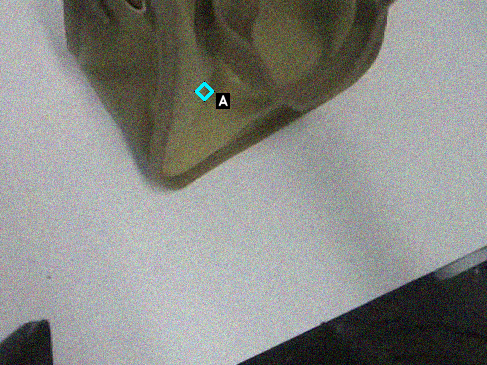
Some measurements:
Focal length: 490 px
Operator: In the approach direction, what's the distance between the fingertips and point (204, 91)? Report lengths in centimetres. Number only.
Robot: 24.4
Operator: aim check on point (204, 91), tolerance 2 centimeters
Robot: no
